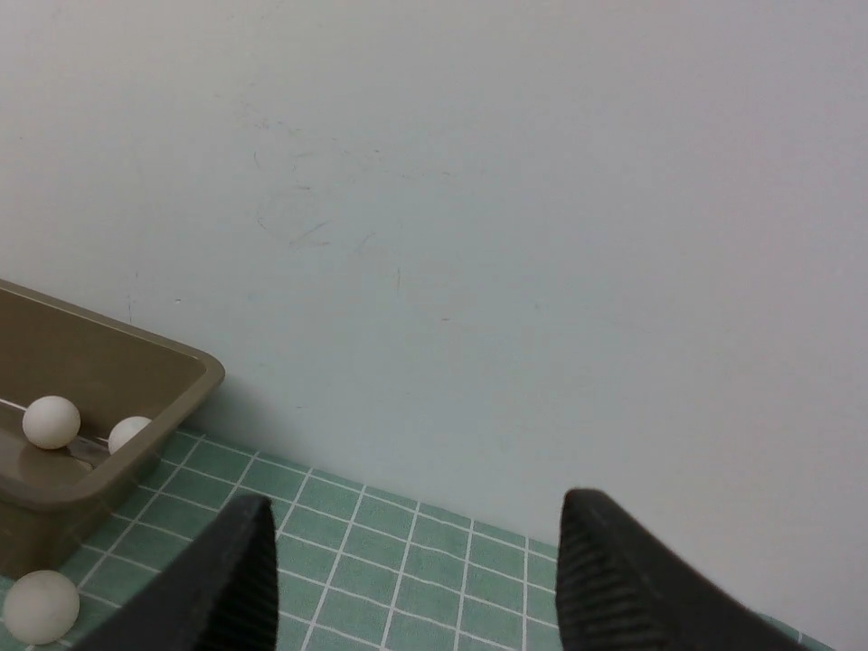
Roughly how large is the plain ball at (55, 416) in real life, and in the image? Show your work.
True size ≈ 4.0 cm
Opposite edges: (31, 442), (70, 402)
Apparent size = √((70 - 31)² + (442 - 402)²) = 56 px
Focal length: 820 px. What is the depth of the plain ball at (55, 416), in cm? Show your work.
Distance from the camera = focal length × true size / apparent size = 820 × 4.0 / 56 = 58.6 cm
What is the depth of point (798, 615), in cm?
68.7
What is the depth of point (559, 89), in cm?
56.2
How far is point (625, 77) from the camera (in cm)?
55.2
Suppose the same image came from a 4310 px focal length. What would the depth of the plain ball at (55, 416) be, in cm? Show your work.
Distance from the camera = focal length × true size / apparent size = 4310 × 4.0 / 56 = 307.9 cm
